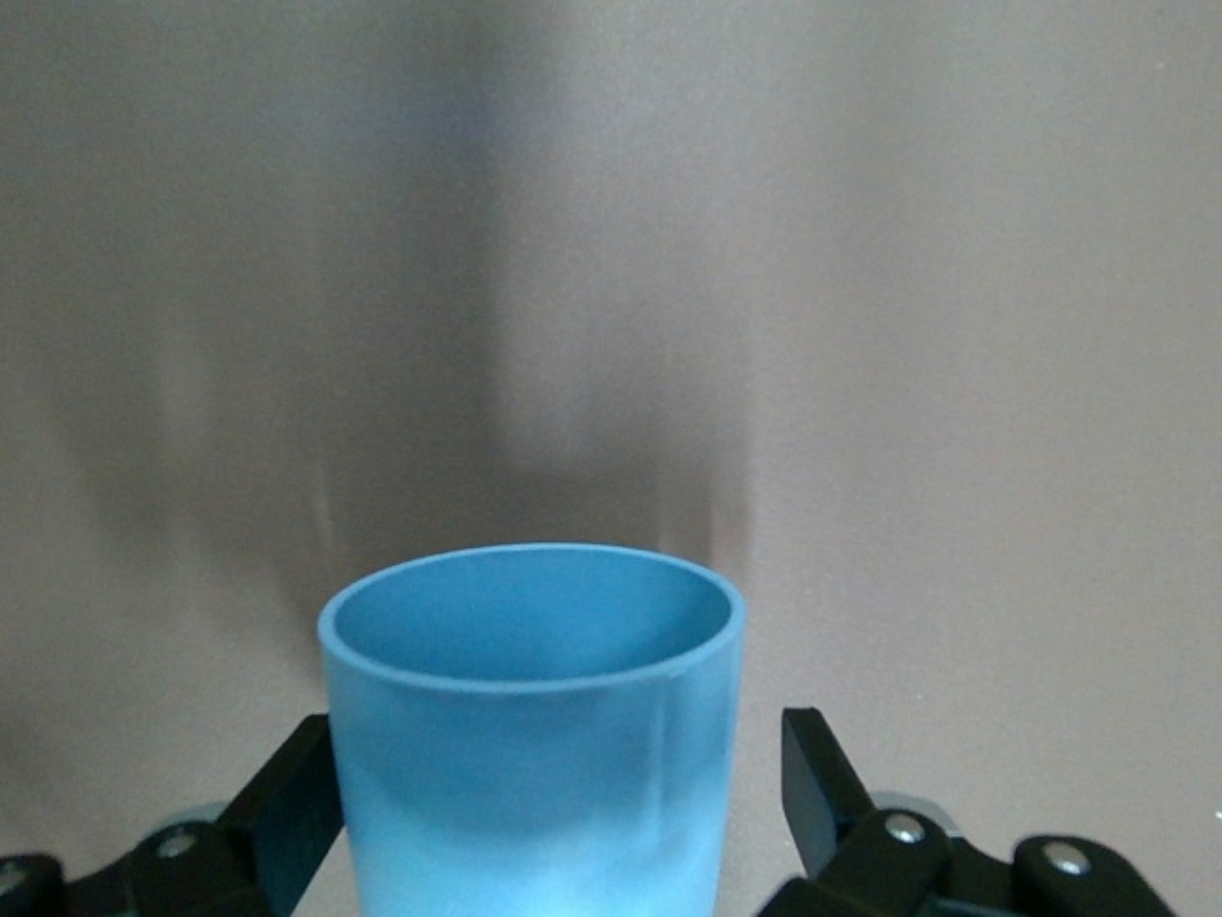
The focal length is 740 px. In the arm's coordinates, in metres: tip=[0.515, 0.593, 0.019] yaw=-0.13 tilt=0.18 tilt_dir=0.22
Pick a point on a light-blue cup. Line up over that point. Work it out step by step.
Light-blue cup: pixel (537, 696)
Spot straight below the gripper: (567, 730)
Error right in the picture ≈ -0.010 m
Error up in the picture ≈ 0.028 m
Picture right, in the arm's axes = (cos(yaw), sin(yaw)) = (cos(-0.13), sin(-0.13)) = (0.992, -0.130)
Picture up, in the arm's axes = (-sin(yaw), cos(yaw)) = (0.130, 0.992)
Move = error right × picture right + error up × picture up = -0.010 × (0.992, -0.130) + 0.028 × (0.130, 0.992) = (-0.006, 0.029) m
Target = tip + move = (0.515, 0.593) + (-0.006, 0.029) = (0.509, 0.622) m
Length of the move = √((-0.006)² + 0.029²) = 0.030 m
Lined up before moving (within 0.02 m)? 0.030 ≥ 0.02, so no
